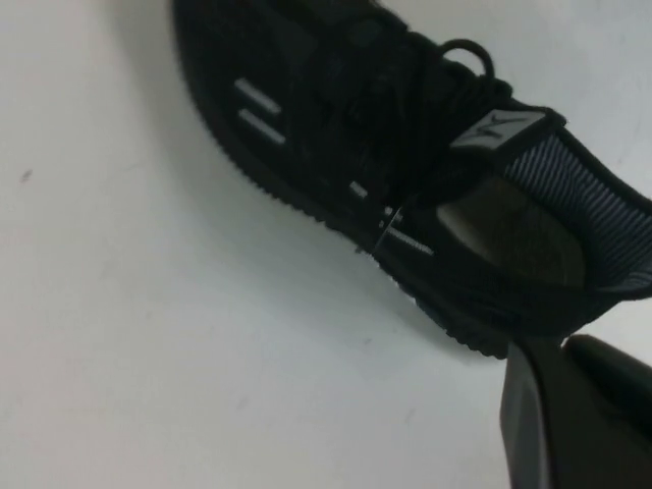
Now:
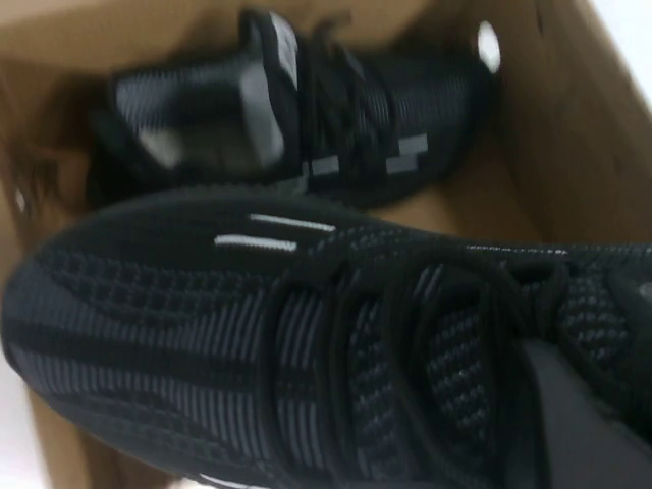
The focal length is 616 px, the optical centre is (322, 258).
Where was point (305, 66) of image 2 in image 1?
out of view
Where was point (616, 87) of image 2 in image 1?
out of view
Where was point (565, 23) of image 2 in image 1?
out of view
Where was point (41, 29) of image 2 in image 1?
out of view
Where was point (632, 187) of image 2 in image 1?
out of view
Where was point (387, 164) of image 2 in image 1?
out of view
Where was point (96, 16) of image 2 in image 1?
out of view
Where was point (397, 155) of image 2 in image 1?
out of view
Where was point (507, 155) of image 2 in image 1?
out of view
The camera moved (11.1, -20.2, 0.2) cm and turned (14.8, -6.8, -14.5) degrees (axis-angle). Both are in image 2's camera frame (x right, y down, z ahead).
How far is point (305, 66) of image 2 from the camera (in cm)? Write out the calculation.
Same point in image 1: out of view, so can't triangulate
Estimated depth ≈ 32.9 cm
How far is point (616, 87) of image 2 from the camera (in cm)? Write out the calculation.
Same point in image 1: out of view, so can't triangulate
Estimated depth ≈ 32.9 cm
